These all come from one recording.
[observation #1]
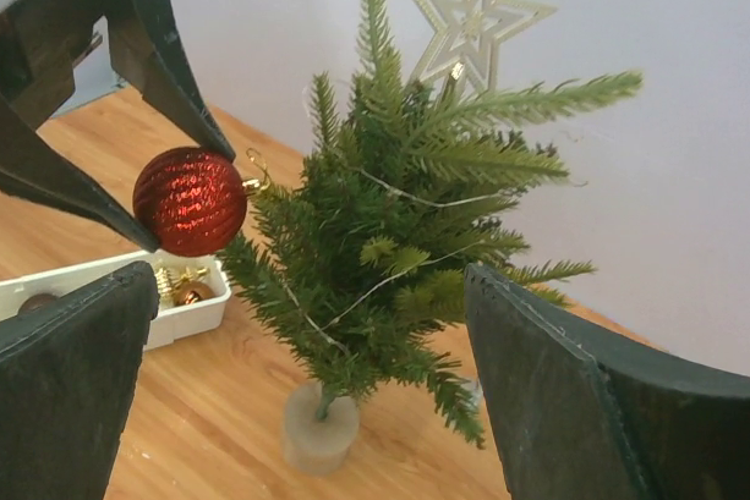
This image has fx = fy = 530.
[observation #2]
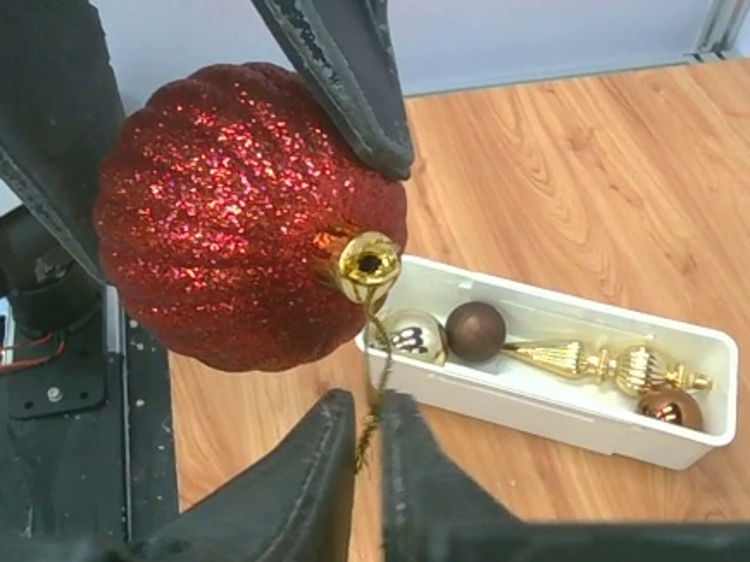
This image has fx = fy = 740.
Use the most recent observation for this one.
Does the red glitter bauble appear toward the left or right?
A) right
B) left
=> B)
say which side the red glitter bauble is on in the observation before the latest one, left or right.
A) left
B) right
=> A)
